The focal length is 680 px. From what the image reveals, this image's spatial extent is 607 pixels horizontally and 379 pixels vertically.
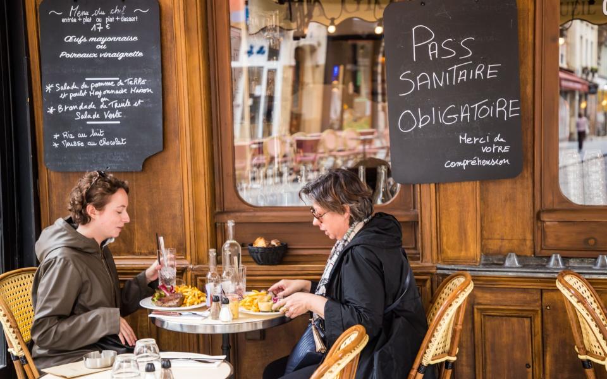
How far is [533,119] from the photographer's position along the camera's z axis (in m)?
3.80

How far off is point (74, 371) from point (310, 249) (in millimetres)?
1926

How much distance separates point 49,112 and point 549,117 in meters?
2.96

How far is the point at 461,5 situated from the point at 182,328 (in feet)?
7.52

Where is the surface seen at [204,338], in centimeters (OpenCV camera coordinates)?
(-60, 90, 414)

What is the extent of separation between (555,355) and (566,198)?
0.87 metres

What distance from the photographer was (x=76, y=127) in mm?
4211

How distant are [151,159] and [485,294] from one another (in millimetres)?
2113

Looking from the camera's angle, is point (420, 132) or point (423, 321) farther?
point (420, 132)

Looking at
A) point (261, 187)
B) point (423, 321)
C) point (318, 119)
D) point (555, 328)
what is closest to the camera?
point (423, 321)

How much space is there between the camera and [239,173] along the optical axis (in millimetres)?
4426

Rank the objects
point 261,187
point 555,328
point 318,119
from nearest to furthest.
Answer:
point 555,328 → point 261,187 → point 318,119

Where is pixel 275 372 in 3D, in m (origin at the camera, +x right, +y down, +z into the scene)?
(-0.14, 0.92, 3.44)

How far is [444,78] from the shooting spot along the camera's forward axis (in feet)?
12.6

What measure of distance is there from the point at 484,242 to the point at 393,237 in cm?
105

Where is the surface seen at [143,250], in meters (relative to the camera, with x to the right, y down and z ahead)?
(-0.99, 0.38, 4.24)

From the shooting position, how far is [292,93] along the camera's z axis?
6324 millimetres

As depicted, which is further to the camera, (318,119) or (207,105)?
(318,119)

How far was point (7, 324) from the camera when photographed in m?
3.15

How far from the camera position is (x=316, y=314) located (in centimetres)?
315

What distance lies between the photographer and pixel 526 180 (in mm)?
3816

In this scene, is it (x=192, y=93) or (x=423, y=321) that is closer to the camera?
(x=423, y=321)

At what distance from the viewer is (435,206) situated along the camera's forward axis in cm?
386
